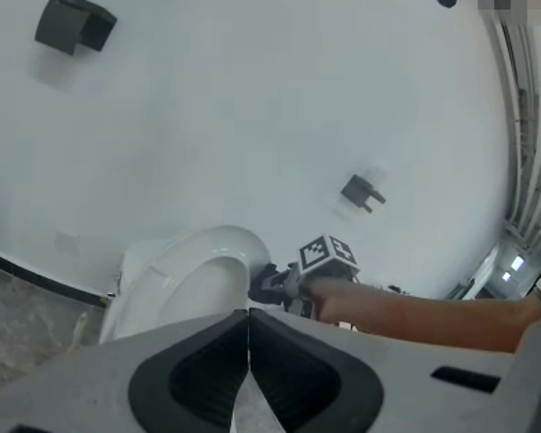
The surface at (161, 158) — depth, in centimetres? The depth is 56.5cm.
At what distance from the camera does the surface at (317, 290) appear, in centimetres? 33.4cm from the camera.
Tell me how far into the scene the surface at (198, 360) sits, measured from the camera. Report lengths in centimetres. Somewhere near 6.2cm.
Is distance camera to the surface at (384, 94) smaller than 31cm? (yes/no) no
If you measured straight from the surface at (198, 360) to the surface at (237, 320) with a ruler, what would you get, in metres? 0.031m
